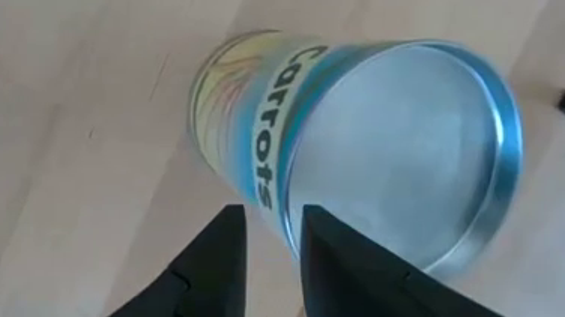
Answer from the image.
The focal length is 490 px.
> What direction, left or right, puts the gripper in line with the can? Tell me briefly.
I'd say right.
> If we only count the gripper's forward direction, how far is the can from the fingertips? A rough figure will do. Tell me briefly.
2 centimeters more.
